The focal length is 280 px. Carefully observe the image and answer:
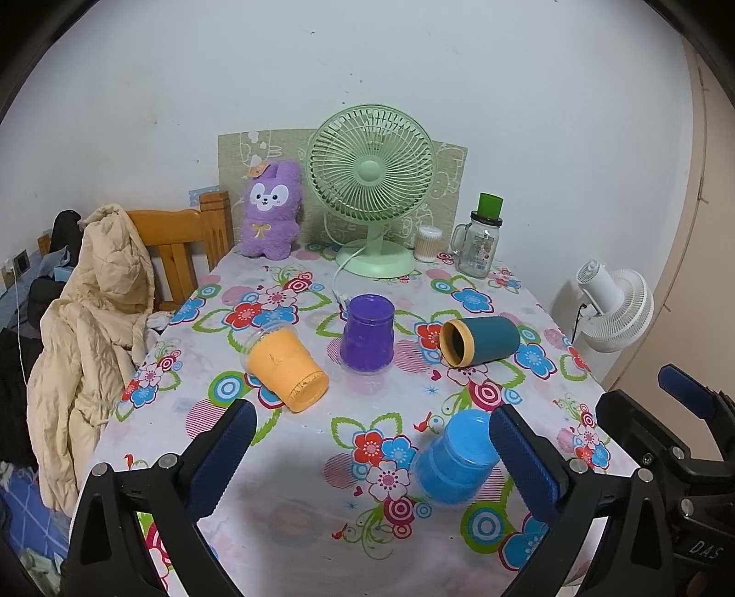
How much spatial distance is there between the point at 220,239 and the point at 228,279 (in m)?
0.179

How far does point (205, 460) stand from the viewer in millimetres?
66

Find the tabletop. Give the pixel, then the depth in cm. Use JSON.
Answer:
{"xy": [295, 440], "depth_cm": 26.2}

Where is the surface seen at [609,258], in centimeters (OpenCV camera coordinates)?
(86.9, -22.3, 73.0)

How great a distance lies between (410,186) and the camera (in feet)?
1.395

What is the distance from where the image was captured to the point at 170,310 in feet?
2.284

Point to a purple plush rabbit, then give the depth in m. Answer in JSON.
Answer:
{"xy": [271, 211], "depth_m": 0.540}

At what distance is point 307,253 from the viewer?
628mm

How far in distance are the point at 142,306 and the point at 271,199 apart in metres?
0.497

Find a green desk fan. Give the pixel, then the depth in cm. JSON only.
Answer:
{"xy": [369, 183], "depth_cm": 41.2}

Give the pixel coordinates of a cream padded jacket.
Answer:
(97, 329)

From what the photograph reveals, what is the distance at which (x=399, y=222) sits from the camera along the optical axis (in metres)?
0.672

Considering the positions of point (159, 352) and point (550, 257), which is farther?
point (550, 257)

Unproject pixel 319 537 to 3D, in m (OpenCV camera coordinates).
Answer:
(-0.042, 0.183, 0.184)

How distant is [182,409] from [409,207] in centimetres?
46.3

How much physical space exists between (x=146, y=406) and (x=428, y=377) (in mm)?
364

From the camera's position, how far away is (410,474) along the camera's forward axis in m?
0.241

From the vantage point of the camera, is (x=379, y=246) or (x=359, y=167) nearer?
(x=359, y=167)

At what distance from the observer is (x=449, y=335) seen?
0.388m

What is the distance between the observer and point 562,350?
1.363 ft

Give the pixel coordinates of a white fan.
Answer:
(616, 308)

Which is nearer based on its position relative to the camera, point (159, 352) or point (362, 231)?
point (159, 352)

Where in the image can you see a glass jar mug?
[480, 242]
